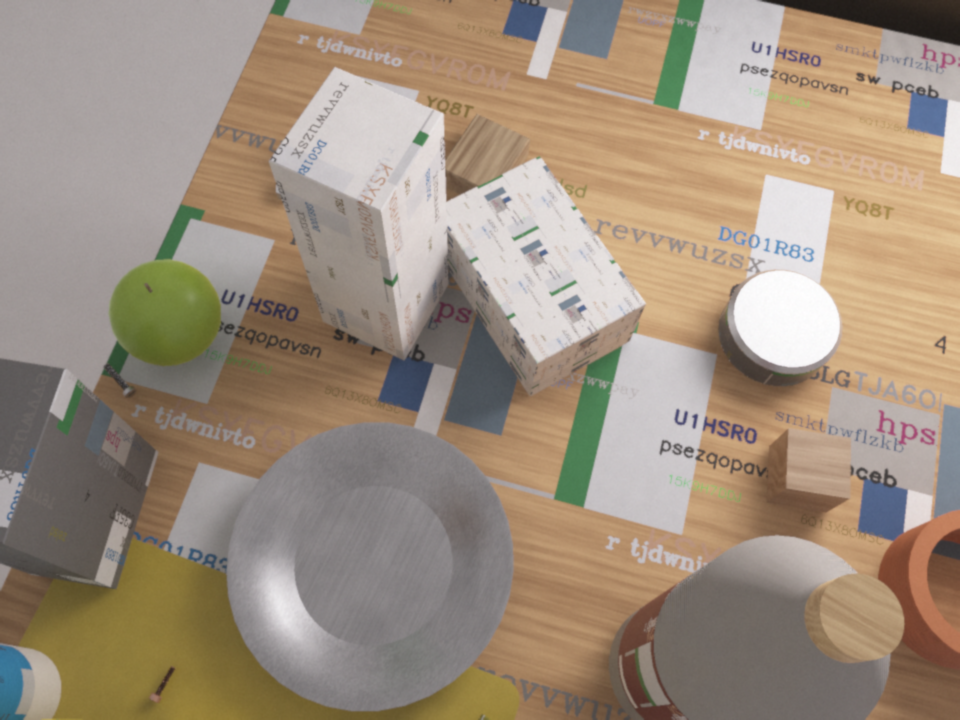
distance from camera to the spot at (529, 415) = 680 mm
camera range to the cube seen at (809, 470) = 624 mm
the box seen at (538, 275) depth (from camera) = 647 mm
estimated depth of the spot at (459, 484) = 642 mm
the bolt seen at (158, 692) depth = 597 mm
measured depth of the spot at (715, 667) = 384 mm
depth of the spot at (414, 575) = 630 mm
